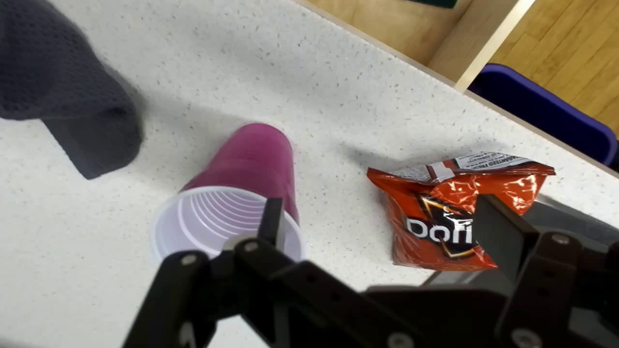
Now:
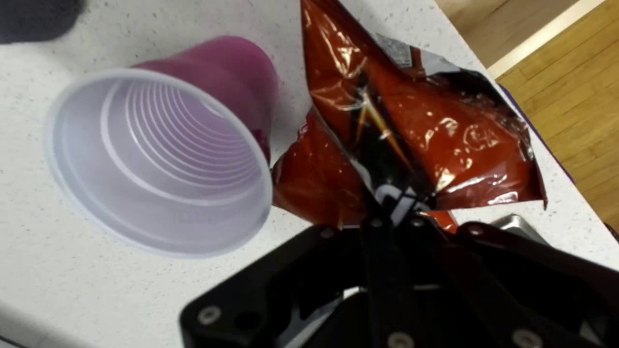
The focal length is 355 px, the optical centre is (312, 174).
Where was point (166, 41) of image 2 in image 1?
[203, 142]
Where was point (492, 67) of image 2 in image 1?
[462, 76]
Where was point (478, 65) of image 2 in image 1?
[443, 86]
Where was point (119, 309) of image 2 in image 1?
out of view
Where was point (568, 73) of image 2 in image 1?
[579, 20]
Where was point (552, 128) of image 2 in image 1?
[582, 77]
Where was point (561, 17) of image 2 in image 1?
[504, 22]
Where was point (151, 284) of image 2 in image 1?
[240, 327]
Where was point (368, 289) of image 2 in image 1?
on the gripper
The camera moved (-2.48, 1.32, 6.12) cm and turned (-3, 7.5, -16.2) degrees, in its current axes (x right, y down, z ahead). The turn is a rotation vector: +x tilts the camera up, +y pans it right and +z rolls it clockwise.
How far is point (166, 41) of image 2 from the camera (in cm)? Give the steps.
In image 1: (203, 142)
Lens distortion: small
Corrected for the turn = (203, 142) rotated by (3, -7.5, 16.2) degrees = (166, 84)
Shift in y = 84 - 41 = 43 px
Pixels from centre = 84 - 174 = -90 px
Depth = (focal length × move down - pixels from centre × move ahead) / shift = (355 × 1.32 - (-90) × 6.12) / 43 = (468.6 - (-550.8)) / 43 = 1019.4 / 43 = 23.7 cm
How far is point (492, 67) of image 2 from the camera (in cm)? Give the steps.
In image 1: (462, 76)
Lens distortion: small
Corrected for the turn = (462, 76) rotated by (3, -7.5, 16.2) degrees = (435, 99)
Shift in x = 435 - 492 = -57 px
Pixels from centre = 435 - 312 = 123 px
Depth = (focal length × move right - pixels from centre × move ahead) / shift = (355 × (-2.48) - 123 × 6.12) / (-57) = (-880.4 - 752.76) / (-57) = -1633.16 / (-57) = 28.7 cm
